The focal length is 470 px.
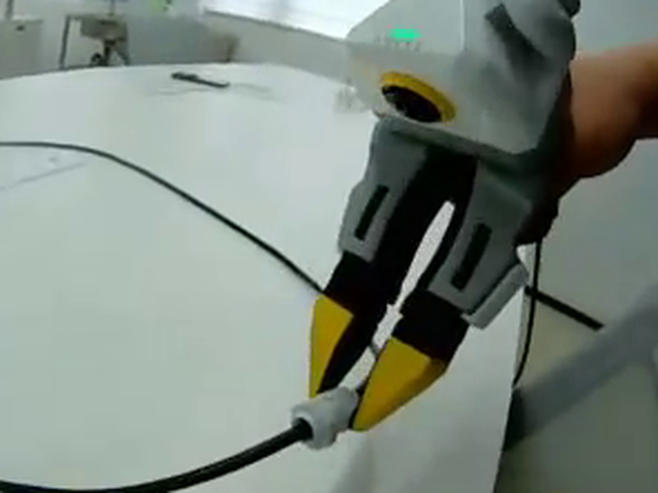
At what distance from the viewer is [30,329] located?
0.946 ft

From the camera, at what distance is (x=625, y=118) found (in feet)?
0.603

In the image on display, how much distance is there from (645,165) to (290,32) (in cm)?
208.5

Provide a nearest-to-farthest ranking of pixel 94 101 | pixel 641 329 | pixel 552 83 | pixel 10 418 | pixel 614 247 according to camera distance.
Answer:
pixel 552 83 → pixel 10 418 → pixel 641 329 → pixel 94 101 → pixel 614 247

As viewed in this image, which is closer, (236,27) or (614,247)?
(614,247)

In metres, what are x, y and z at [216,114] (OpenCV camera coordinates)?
(-0.236, -0.286, 0.960)

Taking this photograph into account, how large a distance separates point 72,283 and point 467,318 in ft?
1.048

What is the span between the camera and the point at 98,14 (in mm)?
2867

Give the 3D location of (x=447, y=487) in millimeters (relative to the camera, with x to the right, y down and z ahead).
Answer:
(81, 158, 275)

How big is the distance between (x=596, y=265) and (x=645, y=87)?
92.38 inches

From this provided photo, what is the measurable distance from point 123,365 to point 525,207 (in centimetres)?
26.6

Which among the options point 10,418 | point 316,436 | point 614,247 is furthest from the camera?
point 614,247

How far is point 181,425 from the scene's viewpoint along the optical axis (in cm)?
26.4

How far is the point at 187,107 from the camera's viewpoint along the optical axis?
0.961 m

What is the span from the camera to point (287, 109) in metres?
1.173

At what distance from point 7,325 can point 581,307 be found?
2.558 metres

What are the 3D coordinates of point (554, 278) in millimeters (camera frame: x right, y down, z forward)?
(1208, 148, 2311)

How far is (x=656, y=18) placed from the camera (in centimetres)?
166.4

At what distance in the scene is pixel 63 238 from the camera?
404 mm

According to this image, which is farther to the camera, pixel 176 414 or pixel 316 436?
pixel 176 414

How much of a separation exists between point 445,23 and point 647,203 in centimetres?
239.1

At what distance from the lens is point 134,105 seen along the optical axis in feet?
2.905

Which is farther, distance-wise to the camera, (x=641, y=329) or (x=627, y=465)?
(x=641, y=329)
